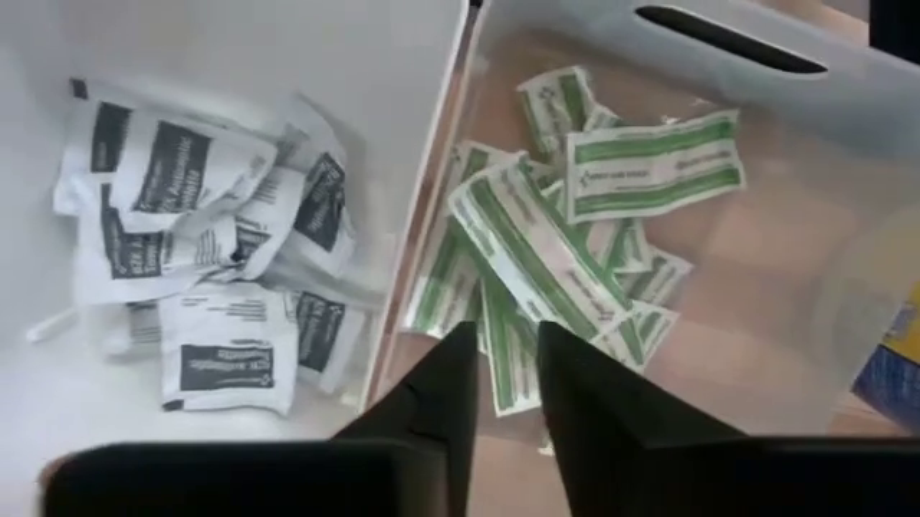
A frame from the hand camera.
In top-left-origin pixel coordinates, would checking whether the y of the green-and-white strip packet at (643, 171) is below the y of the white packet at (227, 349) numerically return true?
Yes
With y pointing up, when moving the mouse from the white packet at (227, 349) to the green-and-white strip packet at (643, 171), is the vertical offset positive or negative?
Positive
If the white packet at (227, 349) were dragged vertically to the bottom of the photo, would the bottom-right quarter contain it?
No
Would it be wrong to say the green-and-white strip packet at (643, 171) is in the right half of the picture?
No
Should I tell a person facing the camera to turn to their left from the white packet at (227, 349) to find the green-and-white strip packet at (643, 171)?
Yes
